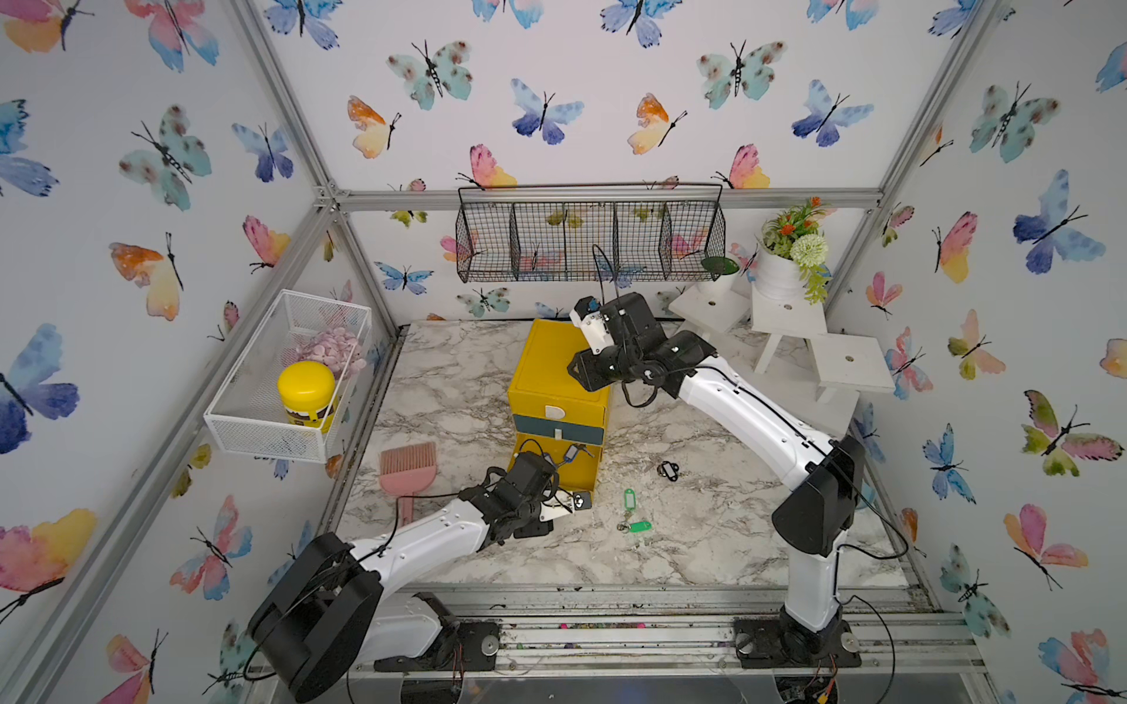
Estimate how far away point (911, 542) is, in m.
0.905
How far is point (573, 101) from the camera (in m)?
0.843
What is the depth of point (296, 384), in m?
0.647
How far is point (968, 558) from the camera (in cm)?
77.6
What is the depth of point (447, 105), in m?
0.835
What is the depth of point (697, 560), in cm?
84.9
